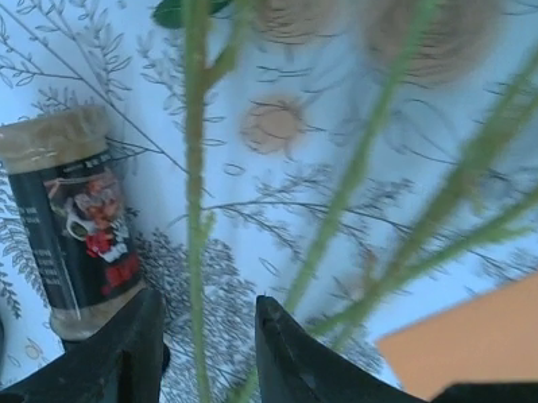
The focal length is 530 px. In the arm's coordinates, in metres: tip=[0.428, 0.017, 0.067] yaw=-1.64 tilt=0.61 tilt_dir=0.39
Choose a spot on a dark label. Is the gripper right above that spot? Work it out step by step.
Dark label: pixel (70, 202)
Going straight down, the gripper lands at: (251, 243)
Gap right in the picture ≈ -0.054 m
Gap up in the picture ≈ 0.020 m
Picture right, in the arm's axes = (cos(yaw), sin(yaw)) = (cos(-1.64), sin(-1.64)) = (-0.069, -0.998)
Picture up, in the arm's axes = (-sin(yaw), cos(yaw)) = (0.998, -0.069)
Move = gap right × picture right + gap up × picture up = -0.054 × (-0.069, -0.998) + 0.020 × (0.998, -0.069) = (0.024, 0.053) m
Target = tip + move = (0.428, 0.017) + (0.024, 0.053) = (0.452, 0.070) m
Length of the move = √(0.024² + 0.053²) = 0.058 m
Lined up (within 0.02 m)? 0.058 ≥ 0.02, so no
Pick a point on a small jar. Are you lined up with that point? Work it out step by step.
Small jar: pixel (55, 158)
Going straight down, the gripper lands at: (251, 243)
Gap right in the picture ≈ -0.057 m
Gap up in the picture ≈ 0.035 m
Picture right, in the arm's axes = (cos(yaw), sin(yaw)) = (cos(-1.64), sin(-1.64)) = (-0.069, -0.998)
Picture up, in the arm's axes = (-sin(yaw), cos(yaw)) = (0.998, -0.069)
Move = gap right × picture right + gap up × picture up = -0.057 × (-0.069, -0.998) + 0.035 × (0.998, -0.069) = (0.039, 0.054) m
Target = tip + move = (0.428, 0.017) + (0.039, 0.054) = (0.467, 0.071) m
Length of the move = √(0.039² + 0.054²) = 0.067 m
Lined up (within 0.02 m)? 0.067 ≥ 0.02, so no
